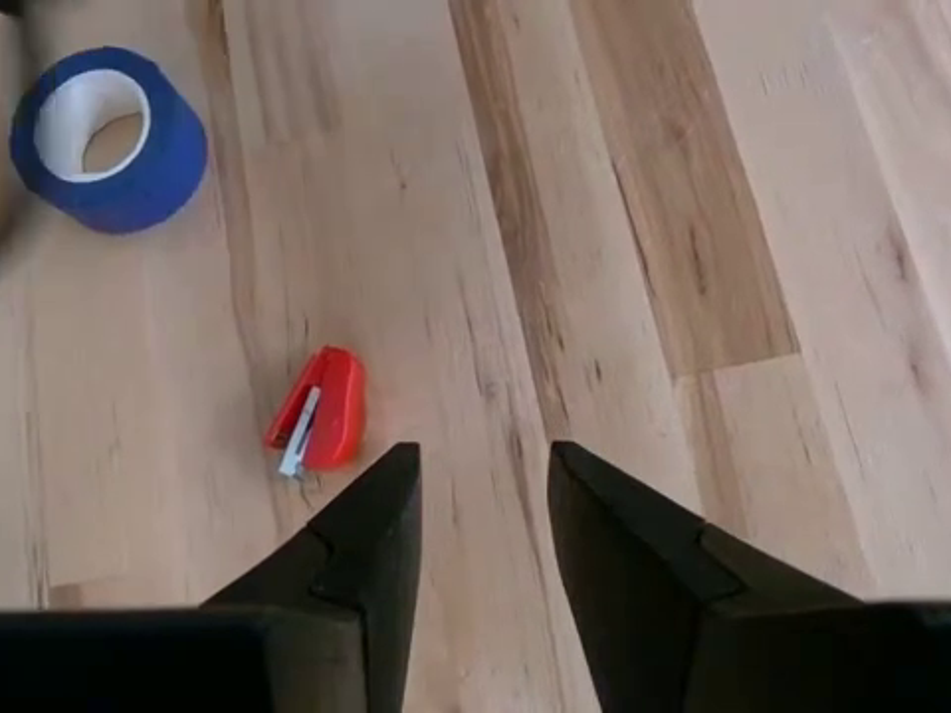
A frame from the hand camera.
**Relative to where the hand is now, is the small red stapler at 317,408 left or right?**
left

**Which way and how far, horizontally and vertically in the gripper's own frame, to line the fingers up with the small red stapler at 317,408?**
It's 5 cm to the left and 3 cm down in the gripper's frame.

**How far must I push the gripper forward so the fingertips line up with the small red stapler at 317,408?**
The small red stapler at 317,408 is 9 cm ahead.

